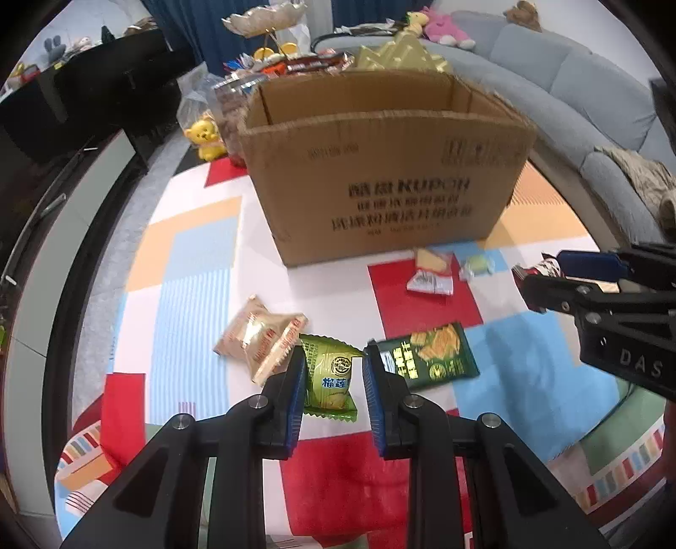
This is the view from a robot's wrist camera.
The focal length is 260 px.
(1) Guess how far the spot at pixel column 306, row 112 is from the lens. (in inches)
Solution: About 9.5 inches
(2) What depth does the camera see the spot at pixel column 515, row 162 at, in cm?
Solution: About 16.2 centimeters
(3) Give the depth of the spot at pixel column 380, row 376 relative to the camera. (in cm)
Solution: About 9.1 centimeters
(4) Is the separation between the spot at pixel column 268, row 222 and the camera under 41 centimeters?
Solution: Yes
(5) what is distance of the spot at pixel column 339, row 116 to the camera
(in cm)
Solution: About 13.2 centimeters
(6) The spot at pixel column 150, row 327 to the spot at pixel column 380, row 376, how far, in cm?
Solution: About 27.6 centimeters
